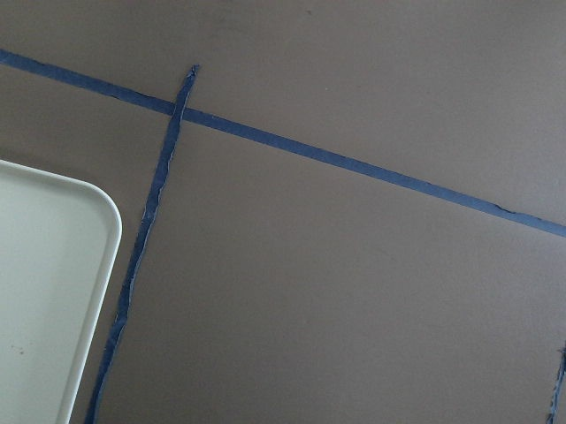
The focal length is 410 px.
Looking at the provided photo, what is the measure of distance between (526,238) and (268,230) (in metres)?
0.243

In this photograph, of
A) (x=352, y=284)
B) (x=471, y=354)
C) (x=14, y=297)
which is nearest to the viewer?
(x=14, y=297)

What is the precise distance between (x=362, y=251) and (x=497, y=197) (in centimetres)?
13.9

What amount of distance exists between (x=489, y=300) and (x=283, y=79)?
0.269 metres

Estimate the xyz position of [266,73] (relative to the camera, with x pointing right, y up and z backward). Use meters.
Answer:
(-0.013, 0.113, -0.331)

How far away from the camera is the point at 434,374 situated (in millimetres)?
362

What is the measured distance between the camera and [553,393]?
15.27 inches

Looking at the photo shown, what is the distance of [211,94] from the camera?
1.056ft

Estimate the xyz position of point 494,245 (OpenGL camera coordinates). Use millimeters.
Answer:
(192, -28, -374)

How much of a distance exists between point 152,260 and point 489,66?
13.31 inches

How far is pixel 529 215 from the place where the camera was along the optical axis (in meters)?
0.382

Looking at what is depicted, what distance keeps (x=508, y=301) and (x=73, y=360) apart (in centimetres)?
37.0

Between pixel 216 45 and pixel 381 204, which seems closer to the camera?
pixel 216 45

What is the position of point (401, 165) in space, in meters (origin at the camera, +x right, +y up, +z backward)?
(0.101, 0.042, -0.355)

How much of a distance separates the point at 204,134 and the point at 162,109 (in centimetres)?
3.6

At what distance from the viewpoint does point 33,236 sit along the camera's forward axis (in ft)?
0.965

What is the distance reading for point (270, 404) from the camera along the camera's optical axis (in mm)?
332

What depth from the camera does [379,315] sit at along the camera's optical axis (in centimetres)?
35.2

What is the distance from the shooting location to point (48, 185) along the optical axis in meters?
0.295

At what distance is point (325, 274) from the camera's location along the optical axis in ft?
1.121

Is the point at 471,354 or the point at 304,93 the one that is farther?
the point at 471,354

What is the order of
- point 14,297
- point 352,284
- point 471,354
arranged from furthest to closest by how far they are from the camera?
point 471,354 > point 352,284 > point 14,297
